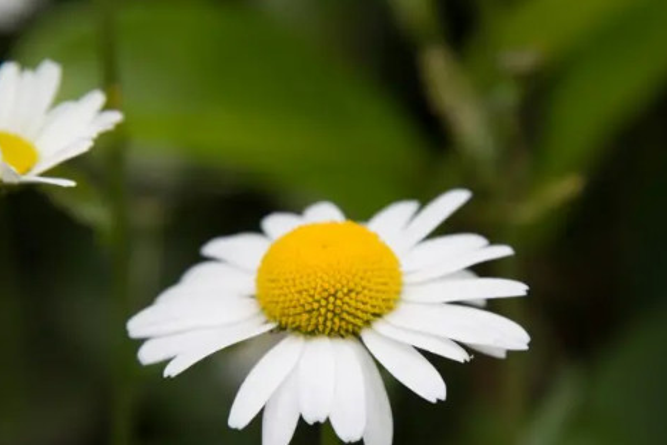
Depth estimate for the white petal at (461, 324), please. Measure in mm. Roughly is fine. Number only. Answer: 200
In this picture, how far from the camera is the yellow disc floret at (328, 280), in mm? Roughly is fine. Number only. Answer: 207
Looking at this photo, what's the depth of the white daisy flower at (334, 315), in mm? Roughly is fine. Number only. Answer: 205
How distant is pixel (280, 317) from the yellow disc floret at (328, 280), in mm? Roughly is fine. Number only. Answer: 7
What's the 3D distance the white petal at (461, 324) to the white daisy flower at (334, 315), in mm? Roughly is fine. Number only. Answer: 15
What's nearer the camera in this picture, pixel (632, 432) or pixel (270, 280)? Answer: pixel (270, 280)
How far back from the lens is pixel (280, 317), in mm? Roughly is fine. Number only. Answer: 207
